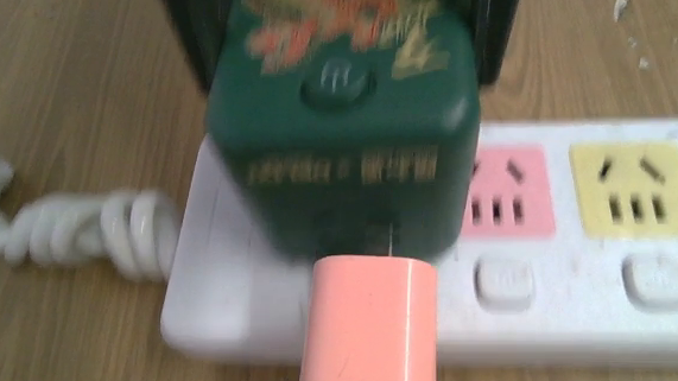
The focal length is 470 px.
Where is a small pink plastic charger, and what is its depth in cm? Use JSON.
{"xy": [368, 364], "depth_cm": 8.5}
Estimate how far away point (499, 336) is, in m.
0.13
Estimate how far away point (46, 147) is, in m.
0.21
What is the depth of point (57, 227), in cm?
16.1
